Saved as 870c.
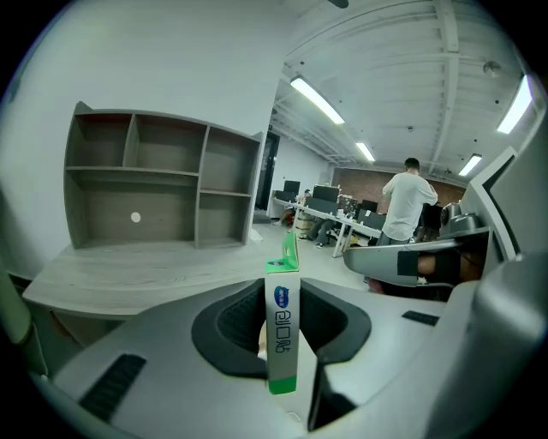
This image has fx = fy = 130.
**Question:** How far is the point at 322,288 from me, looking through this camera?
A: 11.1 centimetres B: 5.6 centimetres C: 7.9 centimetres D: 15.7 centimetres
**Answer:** C

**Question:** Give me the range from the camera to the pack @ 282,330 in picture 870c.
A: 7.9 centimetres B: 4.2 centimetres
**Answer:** A

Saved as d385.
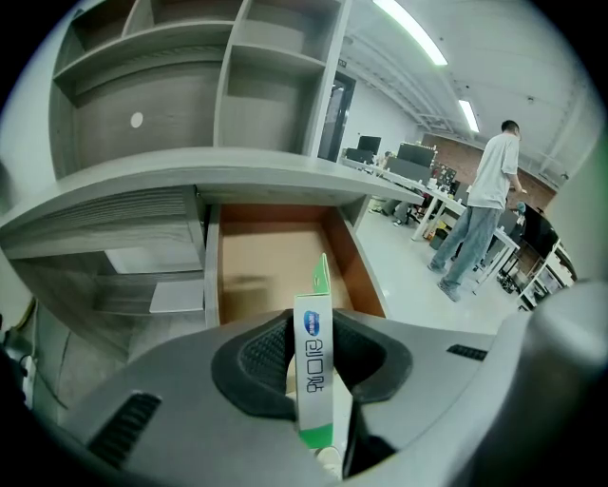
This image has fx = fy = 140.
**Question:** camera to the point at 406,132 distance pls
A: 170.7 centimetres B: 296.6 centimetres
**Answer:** B

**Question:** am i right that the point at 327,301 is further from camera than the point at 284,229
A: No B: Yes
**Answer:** A

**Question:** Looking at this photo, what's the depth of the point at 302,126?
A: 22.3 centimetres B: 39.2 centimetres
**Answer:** B

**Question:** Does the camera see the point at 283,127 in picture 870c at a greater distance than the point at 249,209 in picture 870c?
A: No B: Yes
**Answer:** B

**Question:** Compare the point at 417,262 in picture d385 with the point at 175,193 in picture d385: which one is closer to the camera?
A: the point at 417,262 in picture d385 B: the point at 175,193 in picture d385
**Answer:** B

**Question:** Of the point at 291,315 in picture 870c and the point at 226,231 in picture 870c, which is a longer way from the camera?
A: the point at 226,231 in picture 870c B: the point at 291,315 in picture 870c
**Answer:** A

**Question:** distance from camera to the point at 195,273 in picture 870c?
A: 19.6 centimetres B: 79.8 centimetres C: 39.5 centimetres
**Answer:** C

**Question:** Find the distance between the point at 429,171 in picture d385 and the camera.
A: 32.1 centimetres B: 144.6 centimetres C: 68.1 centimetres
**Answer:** B

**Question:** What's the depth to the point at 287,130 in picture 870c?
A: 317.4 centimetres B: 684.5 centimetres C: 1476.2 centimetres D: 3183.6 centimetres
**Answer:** A

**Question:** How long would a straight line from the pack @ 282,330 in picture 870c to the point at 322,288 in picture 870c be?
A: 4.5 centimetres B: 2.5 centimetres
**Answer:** A

